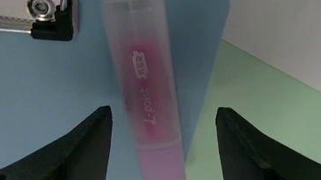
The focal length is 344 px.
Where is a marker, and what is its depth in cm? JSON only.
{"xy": [146, 110], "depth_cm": 14.6}
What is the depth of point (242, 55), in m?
0.153
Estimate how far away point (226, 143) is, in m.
0.117
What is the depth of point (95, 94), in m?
0.163
